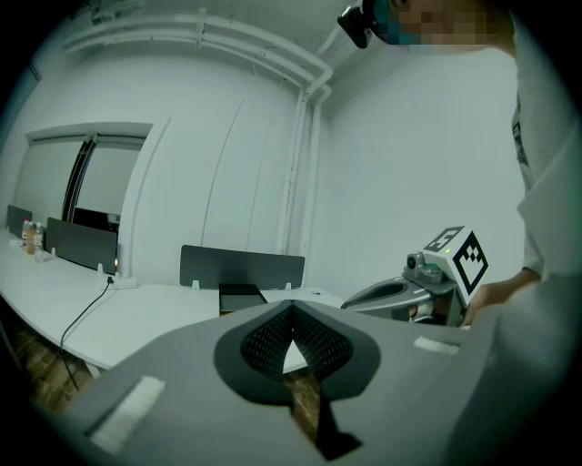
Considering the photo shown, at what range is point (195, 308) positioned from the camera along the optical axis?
47.5 centimetres

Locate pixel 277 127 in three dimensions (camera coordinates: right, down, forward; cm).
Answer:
(-12.3, -93.3, 104.6)

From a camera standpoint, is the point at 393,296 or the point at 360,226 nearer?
the point at 393,296

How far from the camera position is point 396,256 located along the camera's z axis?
66.1 centimetres

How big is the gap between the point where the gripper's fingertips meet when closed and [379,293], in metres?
0.14

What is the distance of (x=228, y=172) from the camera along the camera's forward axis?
0.87 meters

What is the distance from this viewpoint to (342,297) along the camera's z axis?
898 mm

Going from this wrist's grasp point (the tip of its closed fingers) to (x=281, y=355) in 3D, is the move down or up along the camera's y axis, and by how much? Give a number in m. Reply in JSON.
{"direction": "down", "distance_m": 0.037}

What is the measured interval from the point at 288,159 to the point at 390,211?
83.7cm

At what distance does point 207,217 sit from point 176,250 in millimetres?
291

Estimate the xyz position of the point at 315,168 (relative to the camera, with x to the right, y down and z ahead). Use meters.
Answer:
(0.203, -0.553, 1.119)

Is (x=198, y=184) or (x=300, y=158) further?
(x=300, y=158)

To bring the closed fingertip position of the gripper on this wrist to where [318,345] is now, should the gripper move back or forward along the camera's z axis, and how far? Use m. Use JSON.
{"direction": "back", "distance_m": 0.041}

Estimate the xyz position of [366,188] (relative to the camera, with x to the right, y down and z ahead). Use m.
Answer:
(0.538, -0.317, 0.899)

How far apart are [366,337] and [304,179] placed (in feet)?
4.01

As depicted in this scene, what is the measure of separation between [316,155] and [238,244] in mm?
998

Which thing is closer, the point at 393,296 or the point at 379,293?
the point at 393,296

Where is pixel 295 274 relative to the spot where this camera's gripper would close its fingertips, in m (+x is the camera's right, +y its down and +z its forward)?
(0.017, 0.247, 0.848)

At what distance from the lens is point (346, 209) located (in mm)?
1018

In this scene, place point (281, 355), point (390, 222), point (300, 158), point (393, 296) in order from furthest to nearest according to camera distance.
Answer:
point (300, 158)
point (390, 222)
point (393, 296)
point (281, 355)

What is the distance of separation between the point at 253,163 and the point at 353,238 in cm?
91.8

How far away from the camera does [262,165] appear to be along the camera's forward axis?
98.4 centimetres

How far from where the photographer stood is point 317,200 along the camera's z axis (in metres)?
1.19

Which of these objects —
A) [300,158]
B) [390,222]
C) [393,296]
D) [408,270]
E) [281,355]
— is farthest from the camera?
[300,158]

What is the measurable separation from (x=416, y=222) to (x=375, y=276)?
0.39 meters

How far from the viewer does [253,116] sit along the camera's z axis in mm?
940

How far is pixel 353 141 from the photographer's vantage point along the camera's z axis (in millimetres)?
1046
